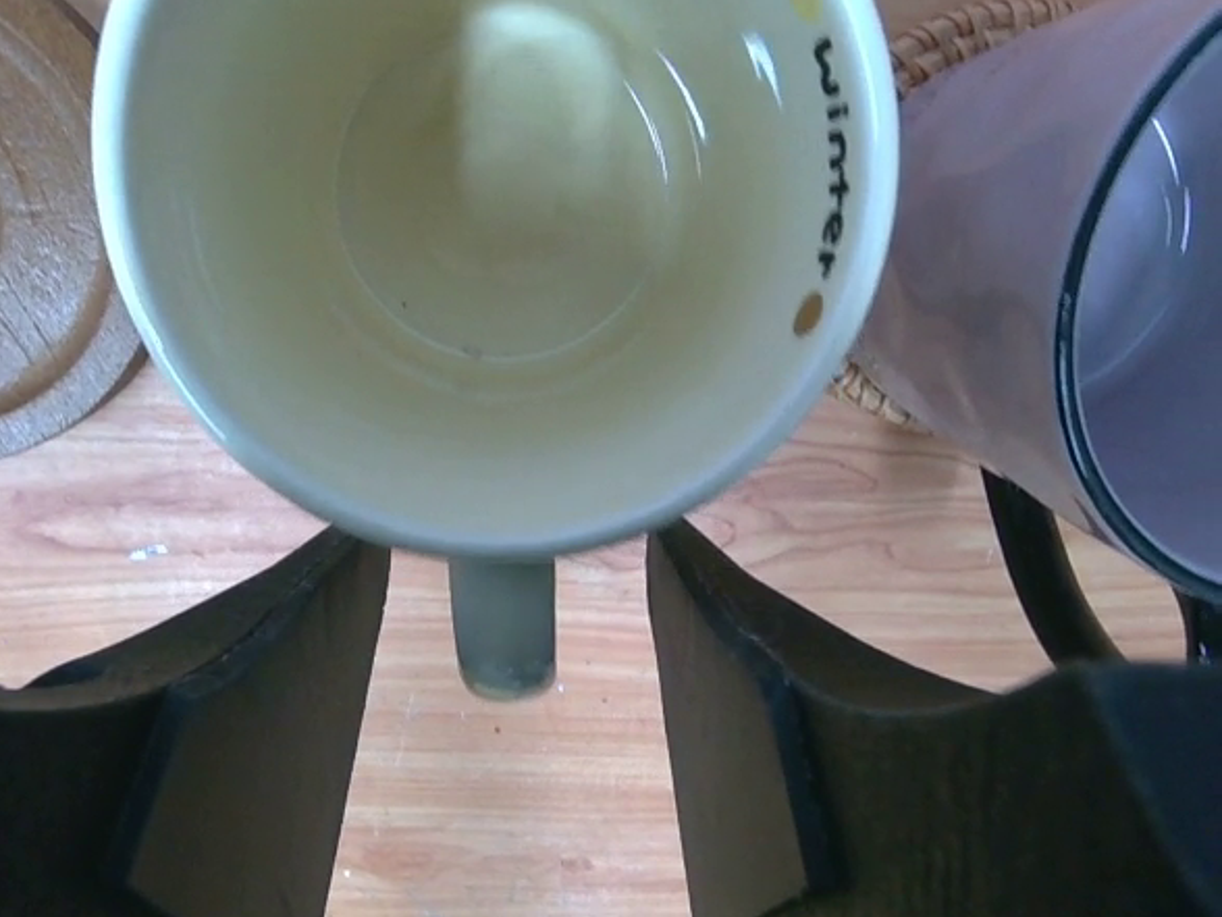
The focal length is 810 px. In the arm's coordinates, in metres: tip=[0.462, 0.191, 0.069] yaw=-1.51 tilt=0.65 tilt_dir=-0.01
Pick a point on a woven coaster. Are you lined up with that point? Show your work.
Woven coaster: at (961, 34)
Spot straight below the gripper: (516, 529)
Offset right in the picture: about 0.098 m
Offset up in the picture: about 0.096 m
Picture right, in the arm's axes = (cos(yaw), sin(yaw)) = (cos(-1.51), sin(-1.51)) = (0.061, -0.998)
Picture up, in the arm's axes = (-sin(yaw), cos(yaw)) = (0.998, 0.061)
Move = offset right * picture right + offset up * picture up = 0.098 * (0.061, -0.998) + 0.096 * (0.998, 0.061) = (0.102, -0.092) m
Goal = tip + move = (0.462, 0.191) + (0.102, -0.092) = (0.564, 0.099) m
Distance to move = sqrt(0.102^2 + (-0.092)^2) = 0.137 m
Lined up (within 0.02 m)? 0.137 >= 0.02, so no
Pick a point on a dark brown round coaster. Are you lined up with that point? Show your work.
Dark brown round coaster: at (13, 335)
Spot straight below the gripper: (516, 529)
Offset right in the picture: about -0.107 m
Offset up in the picture: about 0.032 m
Picture right, in the arm's axes = (cos(yaw), sin(yaw)) = (cos(-1.51), sin(-1.51)) = (0.061, -0.998)
Picture up, in the arm's axes = (-sin(yaw), cos(yaw)) = (0.998, 0.061)
Move = offset right * picture right + offset up * picture up = -0.107 * (0.061, -0.998) + 0.032 * (0.998, 0.061) = (0.025, 0.109) m
Goal = tip + move = (0.462, 0.191) + (0.025, 0.109) = (0.487, 0.300) m
Distance to move = sqrt(0.025^2 + 0.109^2) = 0.112 m
Lined up (within 0.02 m)? 0.112 >= 0.02, so no
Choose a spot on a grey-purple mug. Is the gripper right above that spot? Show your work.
Grey-purple mug: at (1044, 325)
Spot straight below the gripper: (516, 529)
Offset right in the picture: about 0.066 m
Offset up in the picture: about 0.041 m
Picture right, in the arm's axes = (cos(yaw), sin(yaw)) = (cos(-1.51), sin(-1.51)) = (0.061, -0.998)
Picture up, in the arm's axes = (-sin(yaw), cos(yaw)) = (0.998, 0.061)
Move = offset right * picture right + offset up * picture up = 0.066 * (0.061, -0.998) + 0.041 * (0.998, 0.061) = (0.045, -0.063) m
Goal = tip + move = (0.462, 0.191) + (0.045, -0.063) = (0.507, 0.128) m
Distance to move = sqrt(0.045^2 + (-0.063)^2) = 0.077 m
Lined up (within 0.02 m)? 0.077 >= 0.02, so no
